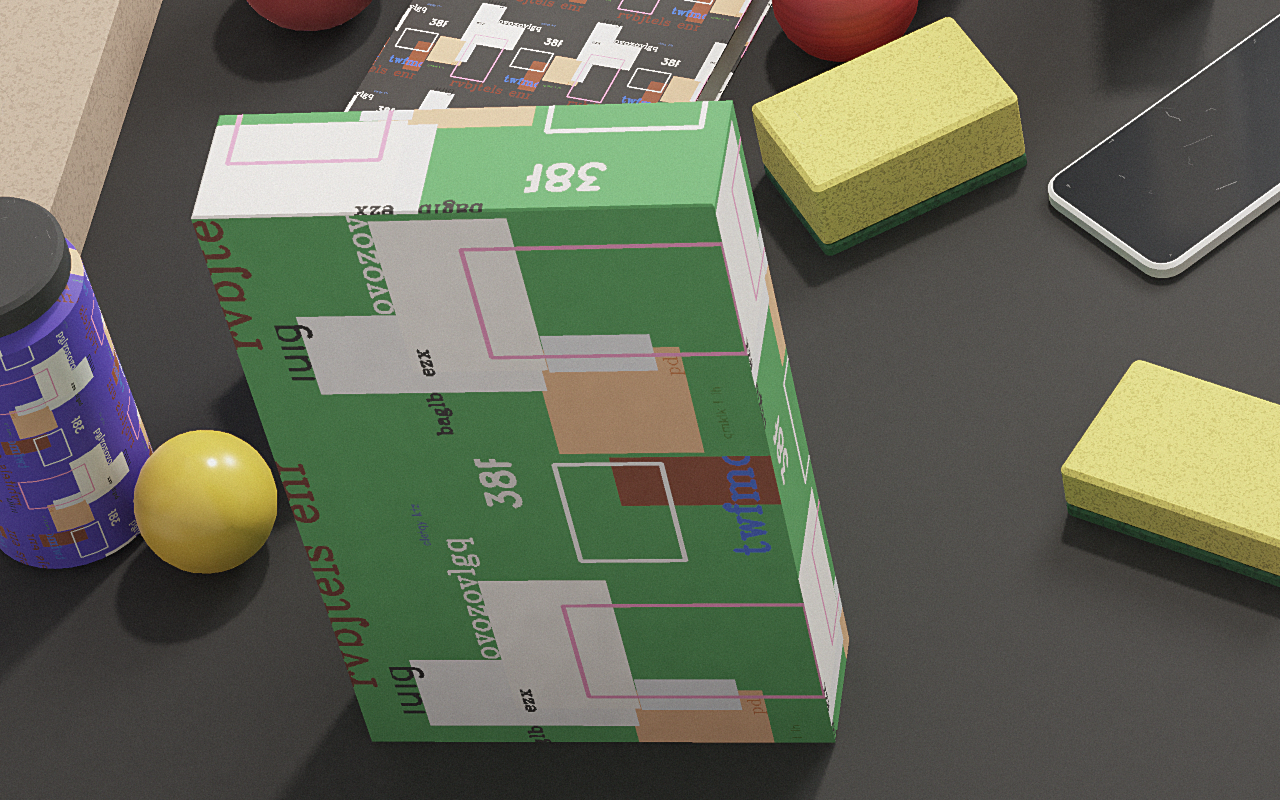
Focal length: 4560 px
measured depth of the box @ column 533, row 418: 1.6 m
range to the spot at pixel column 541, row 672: 1.7 m
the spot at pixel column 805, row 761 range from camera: 1.7 m
